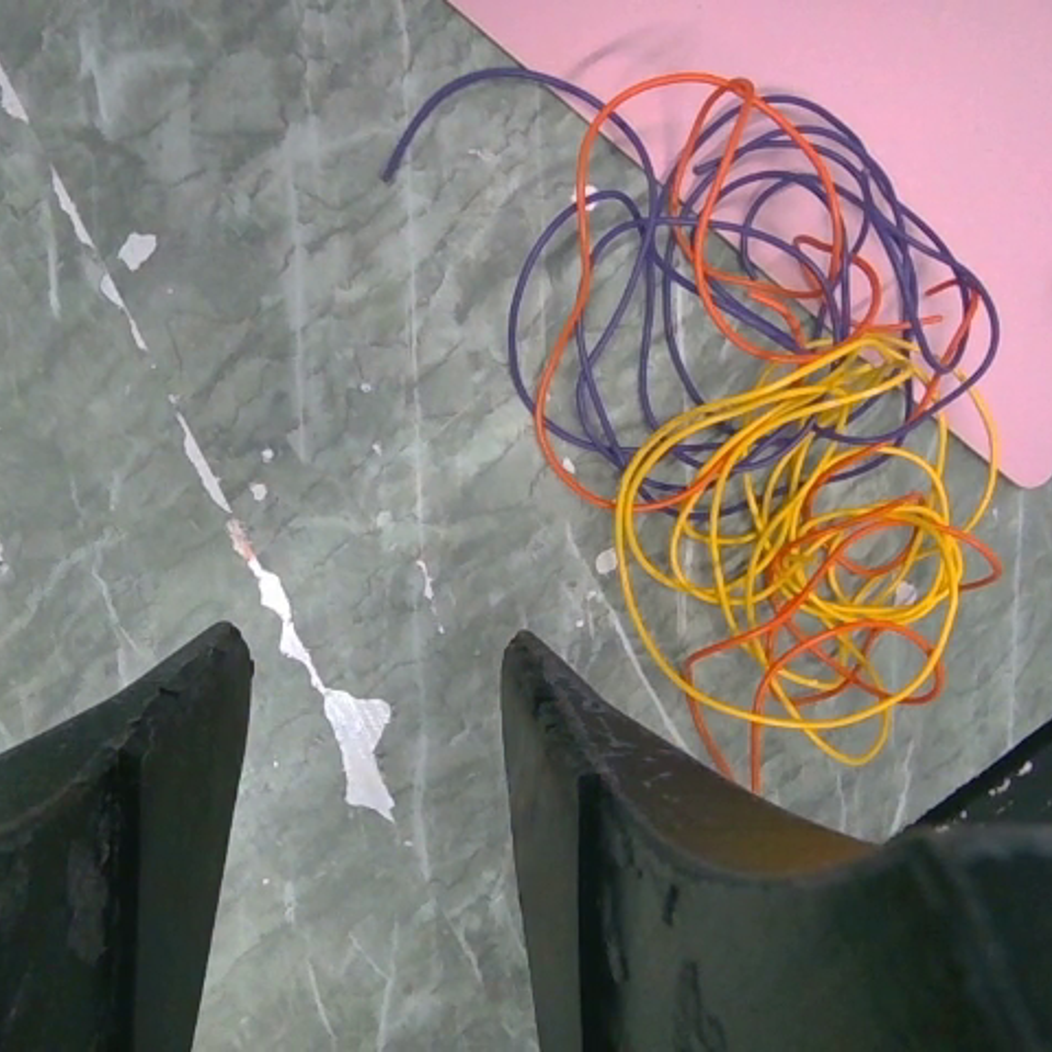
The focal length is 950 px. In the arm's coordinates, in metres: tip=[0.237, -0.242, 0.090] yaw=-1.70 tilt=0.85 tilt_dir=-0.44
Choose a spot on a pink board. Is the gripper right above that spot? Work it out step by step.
Pink board: pixel (998, 93)
Going straight down, the gripper lands at: (272, 574)
Gap right in the picture ≈ 0.214 m
Gap up in the picture ≈ 0.138 m
Picture right, in the arm's axes = (cos(yaw), sin(yaw)) = (cos(-1.70), sin(-1.70)) = (-0.129, -0.992)
Picture up, in the arm's axes = (-sin(yaw), cos(yaw)) = (0.992, -0.129)
Move = gap right × picture right + gap up × picture up = 0.214 × (-0.129, -0.992) + 0.138 × (0.992, -0.129) = (0.109, -0.230) m
Target = tip + move = (0.237, -0.242) + (0.109, -0.230) = (0.346, -0.472) m
Distance to move = √(0.109² + (-0.230)²) = 0.255 m
Lined up (within 0.02 m)? 0.255 ≥ 0.02, so no
